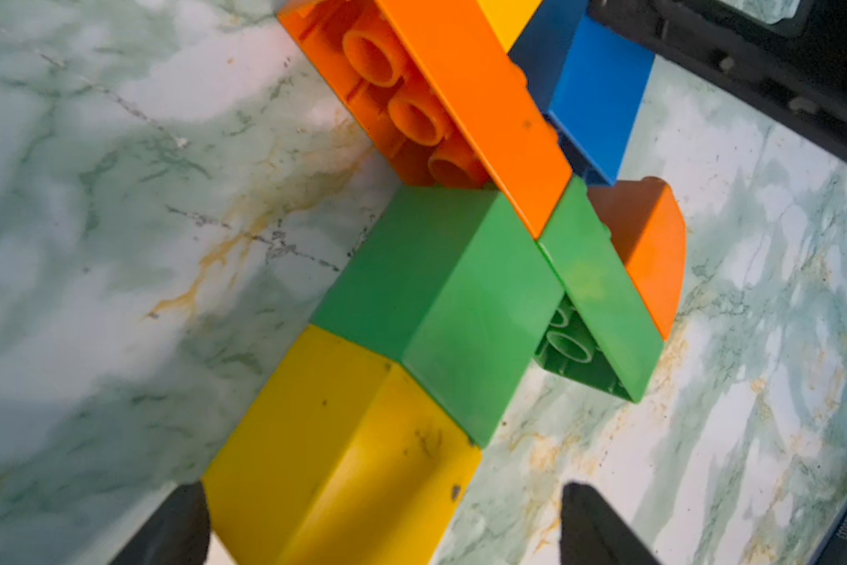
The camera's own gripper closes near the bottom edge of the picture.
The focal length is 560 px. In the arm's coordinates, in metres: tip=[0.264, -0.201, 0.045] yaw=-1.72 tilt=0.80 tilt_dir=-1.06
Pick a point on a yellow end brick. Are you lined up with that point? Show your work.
Yellow end brick: at (344, 489)
Going straight down, the gripper lands at: (366, 512)
Error right in the picture ~ -0.005 m
Error up in the picture ~ 0.005 m
Picture right, in the arm's axes = (cos(yaw), sin(yaw)) = (cos(-1.72), sin(-1.72)) = (-0.149, -0.989)
Picture up, in the arm's axes = (-sin(yaw), cos(yaw)) = (0.989, -0.149)
Move = error right * picture right + error up * picture up = -0.005 * (-0.149, -0.989) + 0.005 * (0.989, -0.149) = (0.006, 0.004) m
Goal = tip + move = (0.264, -0.201) + (0.006, 0.004) = (0.270, -0.197) m
Length of the move = sqrt(0.006**2 + 0.004**2) = 0.007 m
Lined up (within 0.02 m)? 0.007 < 0.02, so yes
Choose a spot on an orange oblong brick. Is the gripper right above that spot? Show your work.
Orange oblong brick: at (462, 75)
Going straight down, the gripper lands at: (366, 512)
Error right in the picture ~ 0.021 m
Error up in the picture ~ 0.072 m
Picture right, in the arm's axes = (cos(yaw), sin(yaw)) = (cos(-1.72), sin(-1.72)) = (-0.149, -0.989)
Picture up, in the arm's axes = (-sin(yaw), cos(yaw)) = (0.989, -0.149)
Move = error right * picture right + error up * picture up = 0.021 * (-0.149, -0.989) + 0.072 * (0.989, -0.149) = (0.068, -0.031) m
Goal = tip + move = (0.264, -0.201) + (0.068, -0.031) = (0.332, -0.232) m
Length of the move = sqrt(0.068**2 + (-0.031)**2) = 0.075 m
Lined up (within 0.02 m)? 0.075 >= 0.02, so no
